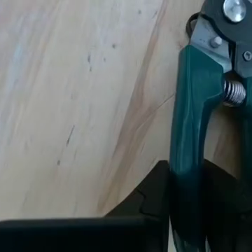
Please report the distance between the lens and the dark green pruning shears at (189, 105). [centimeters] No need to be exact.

around 9 centimeters

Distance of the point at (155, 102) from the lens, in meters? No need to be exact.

around 0.11 meters

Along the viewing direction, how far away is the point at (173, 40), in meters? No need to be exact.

around 0.11 meters

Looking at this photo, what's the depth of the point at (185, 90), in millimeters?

around 89 millimeters

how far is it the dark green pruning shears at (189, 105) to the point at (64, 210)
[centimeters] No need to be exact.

around 7 centimeters

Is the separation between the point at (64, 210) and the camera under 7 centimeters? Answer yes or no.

no

